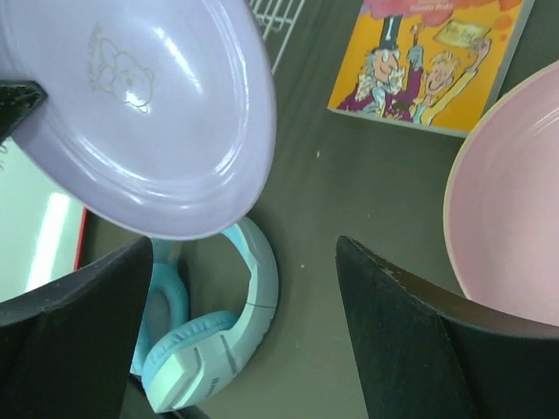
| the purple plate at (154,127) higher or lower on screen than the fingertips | higher |
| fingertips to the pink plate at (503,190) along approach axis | 3 inches |
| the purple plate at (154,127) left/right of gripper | left |
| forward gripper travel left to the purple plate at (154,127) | 4 inches |
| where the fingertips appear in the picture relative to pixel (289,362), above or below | above |
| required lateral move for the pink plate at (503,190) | right |
